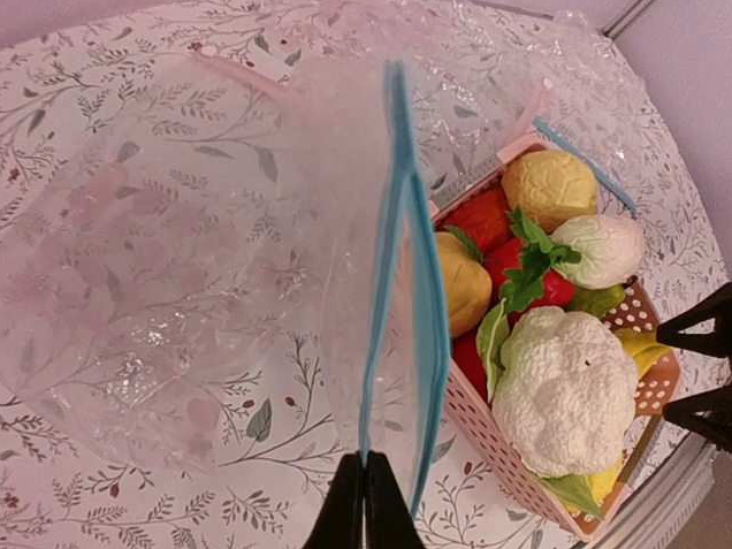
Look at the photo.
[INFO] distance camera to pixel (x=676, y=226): 0.50 metres
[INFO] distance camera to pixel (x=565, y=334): 0.21 metres
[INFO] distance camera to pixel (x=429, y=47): 0.42 metres
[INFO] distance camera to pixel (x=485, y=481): 0.30 metres
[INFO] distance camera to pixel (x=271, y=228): 0.31 metres
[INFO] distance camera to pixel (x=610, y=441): 0.19 metres
